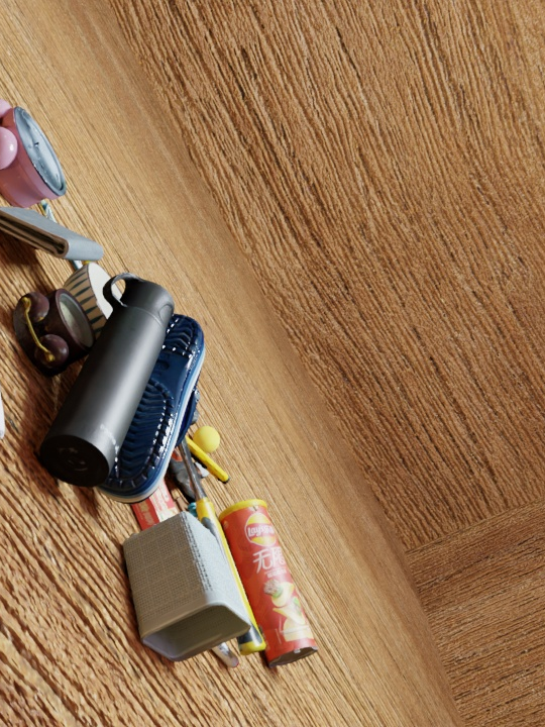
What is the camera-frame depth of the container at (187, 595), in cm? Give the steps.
Edge pixels: (154, 525), (205, 651)
Real size across the line of sight: about 13.5 cm
Size in pixels = sqrt((205 - 154)^2 + (651 - 525)^2) = 136 px
Focal length: about 930 px
Distance from the camera = focal length * real size / size in pixels = 930 * 13.5 / 136 = 92.3 cm
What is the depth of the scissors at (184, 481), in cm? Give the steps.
Edge pixels: (178, 446), (188, 503)
Real size across the line of sight: about 7.9 cm
Size in pixels = sqrt((188 - 178)^2 + (503 - 446)^2) = 58 px
Distance from the camera = focal length * real size / size in pixels = 930 * 7.9 / 58 = 126.7 cm
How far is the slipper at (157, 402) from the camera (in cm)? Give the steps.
Edge pixels: (199, 323), (121, 502)
Real size across the line of sight: about 20.8 cm
Size in pixels = sqrt((199 - 121)^2 + (502 - 323)^2) = 195 px
Distance from the camera = focal length * real size / size in pixels = 930 * 20.8 / 195 = 99.2 cm
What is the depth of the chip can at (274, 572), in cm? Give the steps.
Edge pixels: (241, 501), (294, 661)
Real size across the line of sight: about 23.0 cm
Size in pixels = sqrt((294 - 241)^2 + (661 - 501)^2) = 169 px
Distance from the camera = focal length * real size / size in pixels = 930 * 23.0 / 169 = 126.6 cm
